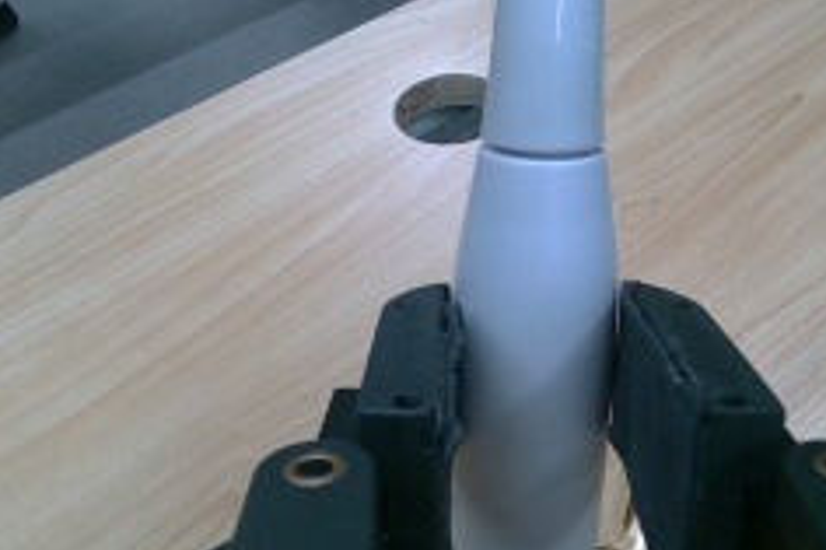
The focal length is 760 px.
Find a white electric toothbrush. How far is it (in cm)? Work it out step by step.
Pixel: (537, 260)
Endpoints: (459, 303), (613, 306)
Apparent size = sqrt((613 - 459)^2 + (306 - 303)^2) = 154 px
True size: about 1.9 cm
Distance = focal length * true size / apparent size = 760 * 1.9 / 154 = 9.4 cm
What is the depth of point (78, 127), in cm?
131.4
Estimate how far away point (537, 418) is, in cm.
9.3
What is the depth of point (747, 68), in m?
0.332
